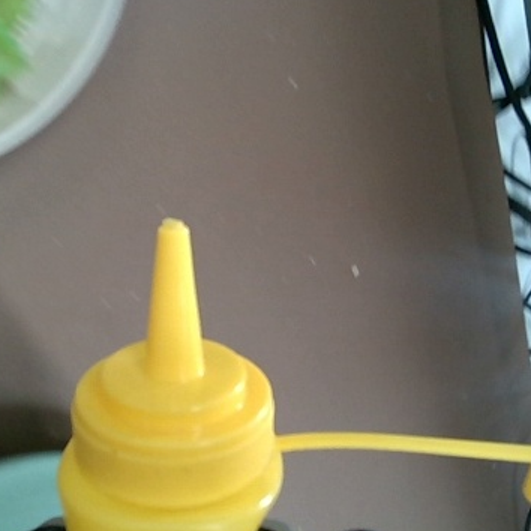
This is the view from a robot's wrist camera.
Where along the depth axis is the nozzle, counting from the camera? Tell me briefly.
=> It's 98 mm away.
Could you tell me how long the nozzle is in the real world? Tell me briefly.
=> Around 28 mm long.
